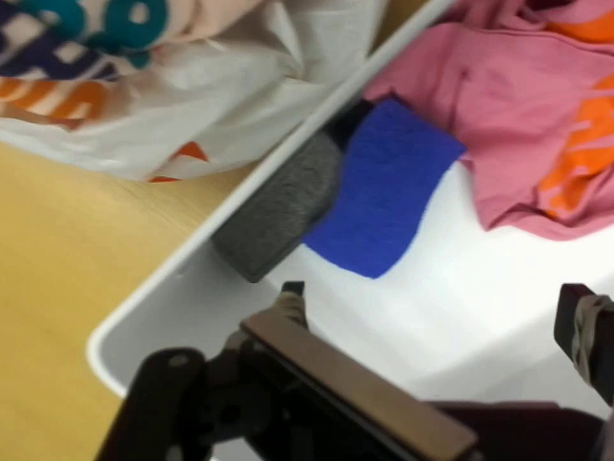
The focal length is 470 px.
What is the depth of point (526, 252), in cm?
36.0
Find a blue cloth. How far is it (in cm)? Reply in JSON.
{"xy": [403, 152], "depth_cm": 30.6}
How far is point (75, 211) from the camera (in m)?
0.41
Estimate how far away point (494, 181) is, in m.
0.32
